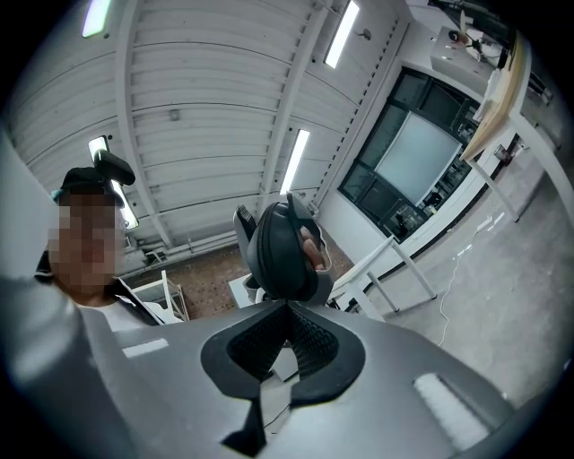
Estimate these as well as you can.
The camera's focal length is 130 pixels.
Query: What's the length of the vector from pixel (316, 140) to the case @ (279, 255) (feet)?
Result: 10.2 ft
Query: Is the distance from the camera to pixel (334, 312) smaller than the distance from the camera to the case @ (279, 255)? (yes/no)
Result: Yes
Query: How far away does pixel (343, 192) sit from the point where this was shot (feet)?
Result: 12.1 ft
Query: Depth reading at pixel (226, 125) (feet)?
Result: 5.0 ft
Query: Need to know if pixel (162, 209) is further from the camera than pixel (316, 140). (yes/no)
Result: No
